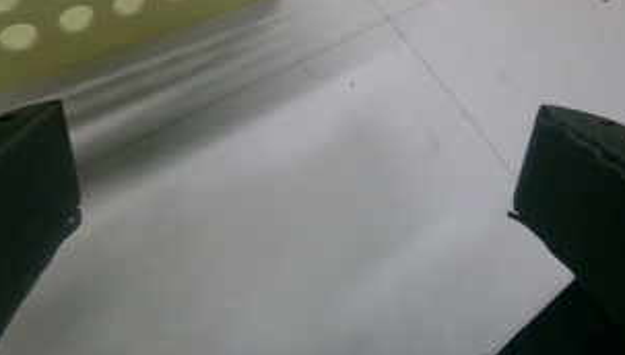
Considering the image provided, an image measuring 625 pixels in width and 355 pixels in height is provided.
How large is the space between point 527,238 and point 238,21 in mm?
120

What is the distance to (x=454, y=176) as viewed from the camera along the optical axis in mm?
154

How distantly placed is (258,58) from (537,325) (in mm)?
119

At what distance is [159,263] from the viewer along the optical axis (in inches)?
4.63

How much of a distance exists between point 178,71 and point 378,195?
75mm

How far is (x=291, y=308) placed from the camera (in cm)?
12.4

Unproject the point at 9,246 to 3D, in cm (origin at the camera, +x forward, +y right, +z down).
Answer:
(6.4, -4.6, 1.1)

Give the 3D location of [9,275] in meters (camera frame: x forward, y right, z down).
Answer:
(0.065, -0.047, 0.015)

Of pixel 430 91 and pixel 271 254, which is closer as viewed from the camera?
pixel 271 254

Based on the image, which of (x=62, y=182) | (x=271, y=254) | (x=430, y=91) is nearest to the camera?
(x=62, y=182)

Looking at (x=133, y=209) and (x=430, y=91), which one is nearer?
(x=133, y=209)

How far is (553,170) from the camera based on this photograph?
0.273 ft

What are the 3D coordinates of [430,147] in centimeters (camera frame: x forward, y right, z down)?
(15.5, 3.9, -1.0)

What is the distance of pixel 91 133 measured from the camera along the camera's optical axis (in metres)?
0.124

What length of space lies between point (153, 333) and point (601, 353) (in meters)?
0.127

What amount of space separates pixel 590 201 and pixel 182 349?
0.309 feet

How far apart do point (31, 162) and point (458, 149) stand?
0.131m

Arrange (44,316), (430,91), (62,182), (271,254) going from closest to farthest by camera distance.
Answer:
(62,182) → (44,316) → (271,254) → (430,91)

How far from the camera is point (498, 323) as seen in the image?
0.458 ft

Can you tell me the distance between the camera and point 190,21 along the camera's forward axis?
0.473 ft

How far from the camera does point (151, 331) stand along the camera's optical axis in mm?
112

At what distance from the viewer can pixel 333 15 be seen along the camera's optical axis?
16.4 centimetres
